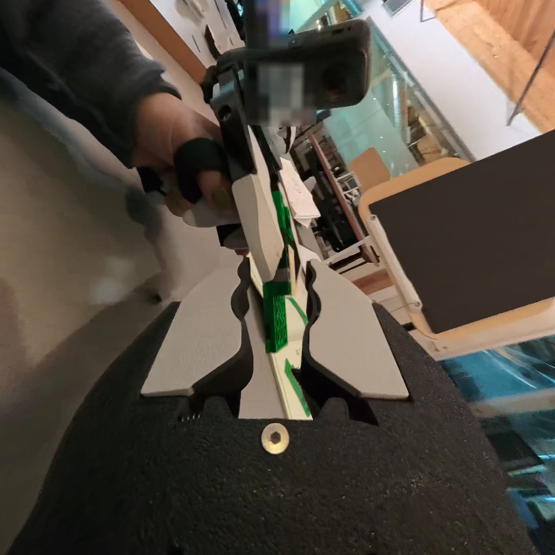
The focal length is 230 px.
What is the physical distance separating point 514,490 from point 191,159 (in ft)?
14.065

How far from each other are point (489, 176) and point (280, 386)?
56.7 cm

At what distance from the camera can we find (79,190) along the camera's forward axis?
6.37 inches

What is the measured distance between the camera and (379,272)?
2.460 meters

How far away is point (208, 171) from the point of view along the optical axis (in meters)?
0.130

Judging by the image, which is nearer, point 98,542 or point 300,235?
point 98,542

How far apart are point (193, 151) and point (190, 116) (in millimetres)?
40

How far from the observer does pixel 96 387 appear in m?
0.063

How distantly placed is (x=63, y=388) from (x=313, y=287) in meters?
0.131

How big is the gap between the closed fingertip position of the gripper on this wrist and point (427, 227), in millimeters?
448

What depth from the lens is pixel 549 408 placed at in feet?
8.954

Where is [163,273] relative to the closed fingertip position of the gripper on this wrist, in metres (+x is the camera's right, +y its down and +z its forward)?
(-0.094, 0.006, 0.048)

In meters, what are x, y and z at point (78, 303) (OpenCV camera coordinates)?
(-0.114, 0.015, 0.133)

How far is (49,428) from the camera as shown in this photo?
0.104m

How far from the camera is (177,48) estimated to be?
37.7 cm

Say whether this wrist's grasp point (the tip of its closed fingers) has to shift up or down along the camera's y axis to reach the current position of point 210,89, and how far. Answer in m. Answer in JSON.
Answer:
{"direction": "up", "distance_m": 0.135}

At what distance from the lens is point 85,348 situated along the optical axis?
12.7 centimetres

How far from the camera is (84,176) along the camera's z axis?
0.555 feet

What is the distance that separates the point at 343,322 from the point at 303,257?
17.79 inches

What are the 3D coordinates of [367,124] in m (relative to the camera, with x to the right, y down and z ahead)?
(1.632, -2.774, 4.219)

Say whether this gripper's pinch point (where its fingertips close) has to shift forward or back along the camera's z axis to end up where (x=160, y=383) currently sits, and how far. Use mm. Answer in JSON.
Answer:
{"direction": "back", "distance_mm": 80}

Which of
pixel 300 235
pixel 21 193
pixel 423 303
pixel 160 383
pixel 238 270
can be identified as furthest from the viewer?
pixel 300 235

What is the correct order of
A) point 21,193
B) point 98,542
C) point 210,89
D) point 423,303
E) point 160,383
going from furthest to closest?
point 423,303 → point 210,89 → point 21,193 → point 160,383 → point 98,542

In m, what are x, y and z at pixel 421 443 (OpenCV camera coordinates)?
(0.032, 0.037, 0.052)

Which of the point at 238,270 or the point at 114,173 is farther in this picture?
the point at 114,173

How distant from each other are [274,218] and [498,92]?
5000 mm
